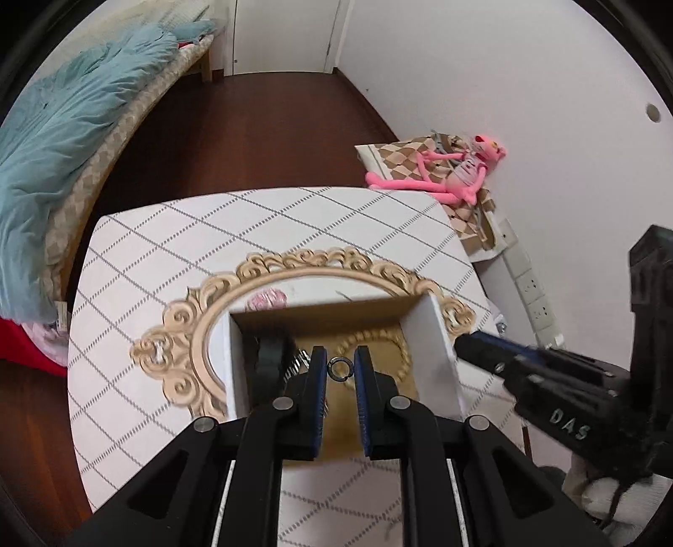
* **distance camera to the open cardboard box at [433, 337]:** 22 cm
* **pixel [406, 375] distance to camera:** 25 cm
* **pixel [388, 289] camera range:** 30 cm
* **depth to pixel [200, 410]:** 20 cm
